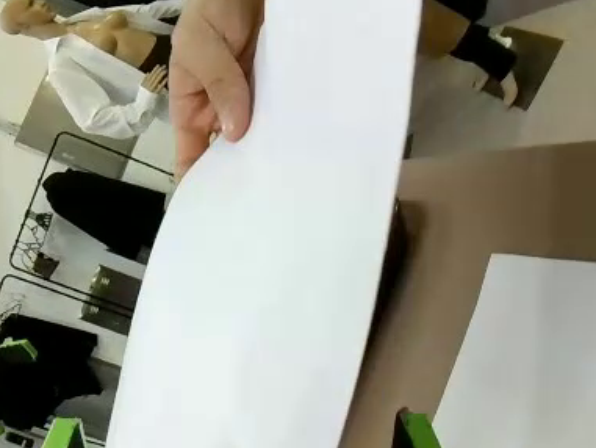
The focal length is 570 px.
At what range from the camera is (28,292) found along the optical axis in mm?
3898

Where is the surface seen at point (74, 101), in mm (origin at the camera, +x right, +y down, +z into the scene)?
(-794, -452, 1890)

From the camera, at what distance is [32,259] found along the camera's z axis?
3.87m

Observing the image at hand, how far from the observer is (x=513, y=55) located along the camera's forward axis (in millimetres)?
1809

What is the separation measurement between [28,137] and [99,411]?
230.5 cm

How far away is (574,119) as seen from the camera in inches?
58.93

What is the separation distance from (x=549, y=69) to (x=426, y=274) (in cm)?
152.3

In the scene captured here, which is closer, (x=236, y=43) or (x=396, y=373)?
(x=236, y=43)

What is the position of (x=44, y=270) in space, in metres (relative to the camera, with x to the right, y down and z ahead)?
(-1.876, 0.332, 3.894)

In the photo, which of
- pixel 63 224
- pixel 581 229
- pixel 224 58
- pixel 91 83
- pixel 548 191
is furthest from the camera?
pixel 63 224

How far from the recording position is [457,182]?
1.453 ft

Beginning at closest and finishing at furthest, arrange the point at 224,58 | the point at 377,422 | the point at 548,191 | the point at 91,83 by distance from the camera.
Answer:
1. the point at 224,58
2. the point at 548,191
3. the point at 377,422
4. the point at 91,83

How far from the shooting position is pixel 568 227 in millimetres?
318

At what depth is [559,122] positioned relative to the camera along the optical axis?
5.100 feet

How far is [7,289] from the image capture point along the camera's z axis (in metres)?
3.84

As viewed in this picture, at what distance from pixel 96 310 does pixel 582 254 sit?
4.31 meters

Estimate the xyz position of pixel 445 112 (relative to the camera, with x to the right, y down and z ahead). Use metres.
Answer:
(0.600, -0.453, 2.213)

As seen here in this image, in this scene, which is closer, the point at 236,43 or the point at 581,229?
the point at 236,43

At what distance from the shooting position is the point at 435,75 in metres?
2.39

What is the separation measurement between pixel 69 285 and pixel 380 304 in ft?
13.01

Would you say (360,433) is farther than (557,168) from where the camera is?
Yes

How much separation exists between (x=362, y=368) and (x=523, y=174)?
20.5 cm

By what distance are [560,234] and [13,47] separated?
443.1 cm
